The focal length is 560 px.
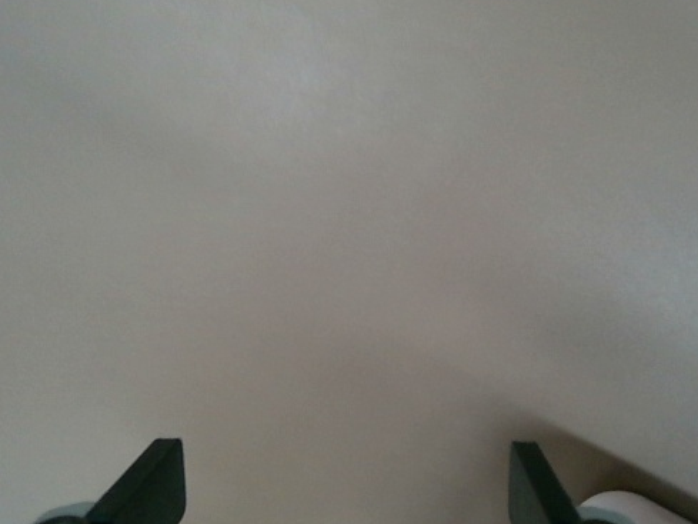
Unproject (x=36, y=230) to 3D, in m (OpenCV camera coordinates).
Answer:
(-0.290, -0.029, 0.529)

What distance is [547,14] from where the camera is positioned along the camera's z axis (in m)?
0.434

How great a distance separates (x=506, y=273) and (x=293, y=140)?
0.709 ft

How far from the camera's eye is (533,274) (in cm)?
46.7

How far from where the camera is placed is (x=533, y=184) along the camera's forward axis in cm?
45.6

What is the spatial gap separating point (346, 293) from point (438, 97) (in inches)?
7.31

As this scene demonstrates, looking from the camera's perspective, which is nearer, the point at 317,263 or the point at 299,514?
the point at 317,263

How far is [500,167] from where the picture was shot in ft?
1.501

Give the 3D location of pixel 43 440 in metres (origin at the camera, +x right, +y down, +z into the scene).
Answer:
(-0.302, 0.177, 0.563)

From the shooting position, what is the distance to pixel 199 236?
1.660 ft

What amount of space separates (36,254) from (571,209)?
0.487 meters

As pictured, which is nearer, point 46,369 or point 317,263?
point 317,263

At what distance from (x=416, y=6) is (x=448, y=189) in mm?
151

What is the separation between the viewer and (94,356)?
1.772 feet

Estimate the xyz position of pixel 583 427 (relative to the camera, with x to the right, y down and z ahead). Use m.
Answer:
(0.209, 0.148, 0.481)

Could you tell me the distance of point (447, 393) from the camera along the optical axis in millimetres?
495

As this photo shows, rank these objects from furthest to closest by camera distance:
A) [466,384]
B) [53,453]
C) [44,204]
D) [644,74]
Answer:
[53,453] → [44,204] → [466,384] → [644,74]

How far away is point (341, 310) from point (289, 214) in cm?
9.7

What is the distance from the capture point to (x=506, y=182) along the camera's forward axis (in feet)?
1.504

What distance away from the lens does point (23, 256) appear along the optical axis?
53.5 centimetres

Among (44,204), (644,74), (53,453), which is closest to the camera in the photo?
(644,74)

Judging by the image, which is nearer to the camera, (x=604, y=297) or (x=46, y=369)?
(x=604, y=297)

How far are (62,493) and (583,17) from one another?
65.5 centimetres
